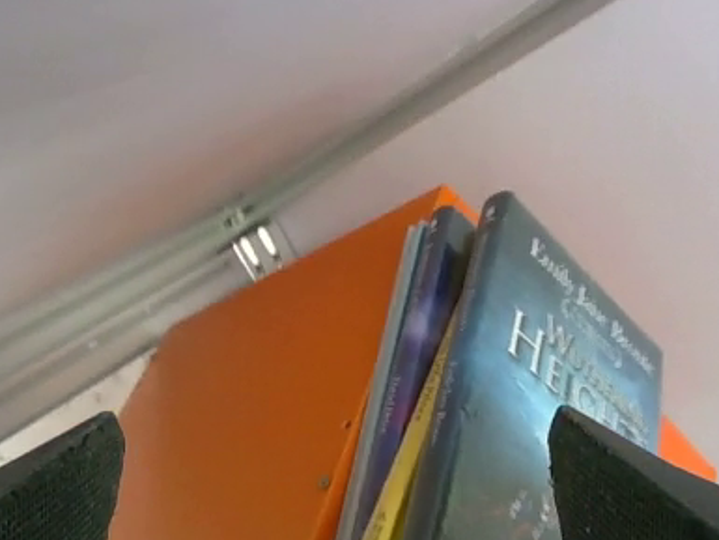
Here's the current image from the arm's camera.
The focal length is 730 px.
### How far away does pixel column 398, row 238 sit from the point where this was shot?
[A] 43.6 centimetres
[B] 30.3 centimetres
[A] 43.6 centimetres

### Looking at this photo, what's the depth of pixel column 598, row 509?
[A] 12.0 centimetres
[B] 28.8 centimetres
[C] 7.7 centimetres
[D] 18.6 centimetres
[A] 12.0 centimetres

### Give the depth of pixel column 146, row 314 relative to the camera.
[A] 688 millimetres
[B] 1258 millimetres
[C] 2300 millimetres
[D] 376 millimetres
[A] 688 millimetres

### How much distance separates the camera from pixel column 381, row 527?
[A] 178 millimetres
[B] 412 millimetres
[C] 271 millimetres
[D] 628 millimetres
[C] 271 millimetres

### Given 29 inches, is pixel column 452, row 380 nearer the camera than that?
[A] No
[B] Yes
[B] Yes

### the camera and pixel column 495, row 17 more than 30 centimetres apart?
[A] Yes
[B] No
[A] Yes

